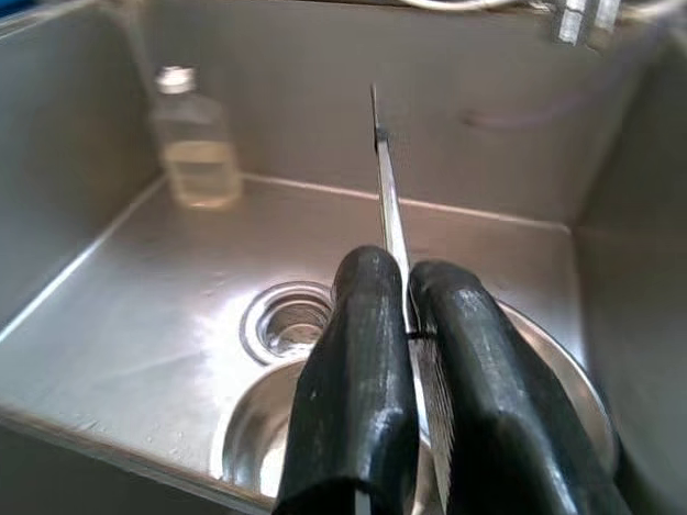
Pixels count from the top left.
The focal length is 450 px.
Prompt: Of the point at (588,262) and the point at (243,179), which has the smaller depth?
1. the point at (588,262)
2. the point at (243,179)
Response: 1

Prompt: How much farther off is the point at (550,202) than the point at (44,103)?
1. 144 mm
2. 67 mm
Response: 2

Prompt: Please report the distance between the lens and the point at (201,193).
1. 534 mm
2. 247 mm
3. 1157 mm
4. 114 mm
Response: 1

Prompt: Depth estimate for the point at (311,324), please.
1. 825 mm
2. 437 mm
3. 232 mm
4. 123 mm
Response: 2

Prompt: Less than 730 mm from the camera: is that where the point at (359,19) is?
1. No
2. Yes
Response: 2

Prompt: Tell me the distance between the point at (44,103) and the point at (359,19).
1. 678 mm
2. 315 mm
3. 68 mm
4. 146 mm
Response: 2

